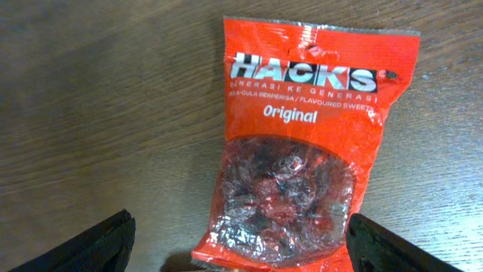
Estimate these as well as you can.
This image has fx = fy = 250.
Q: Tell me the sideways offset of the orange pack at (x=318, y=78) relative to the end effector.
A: right by 46 millimetres
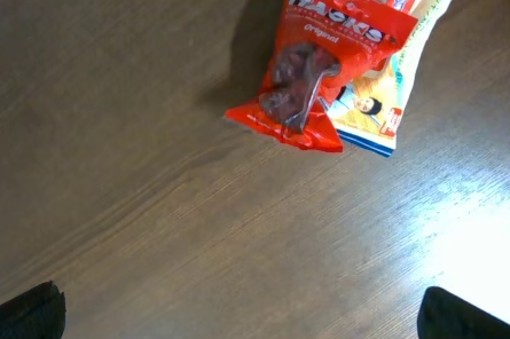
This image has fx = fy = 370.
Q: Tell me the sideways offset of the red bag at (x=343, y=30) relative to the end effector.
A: right by 84 millimetres
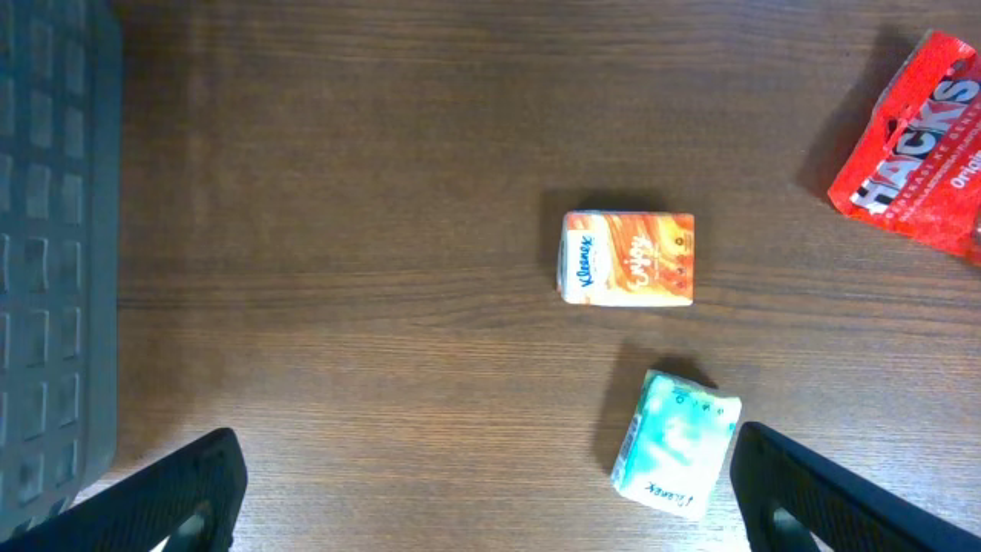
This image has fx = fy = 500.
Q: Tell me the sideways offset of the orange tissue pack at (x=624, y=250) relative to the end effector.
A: right by 78 millimetres
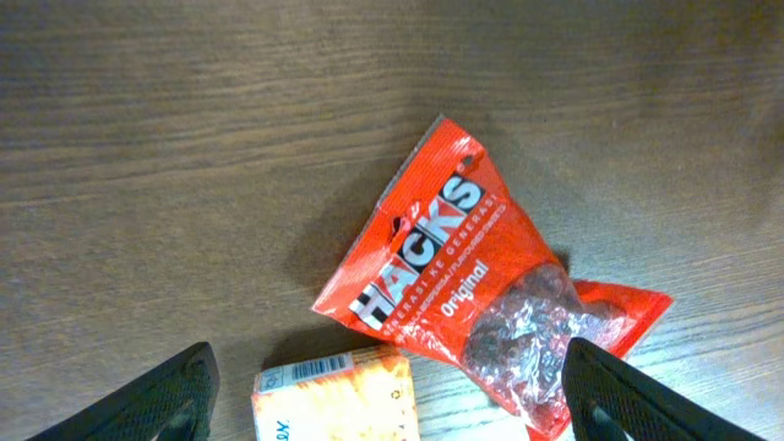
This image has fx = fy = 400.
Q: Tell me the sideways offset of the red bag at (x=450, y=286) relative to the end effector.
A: right by 28 millimetres
